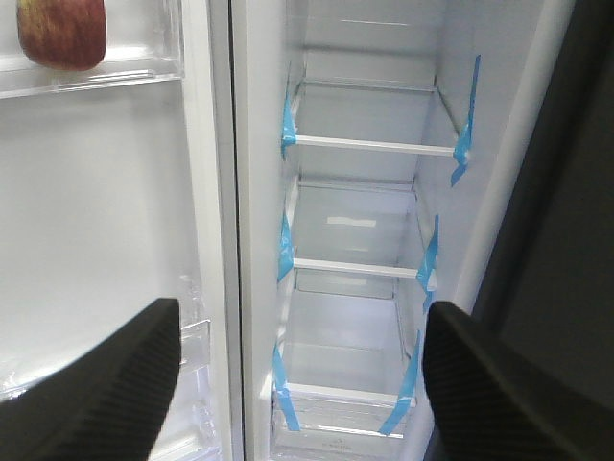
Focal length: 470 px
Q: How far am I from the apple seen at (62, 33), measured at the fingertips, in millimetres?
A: 334 millimetres
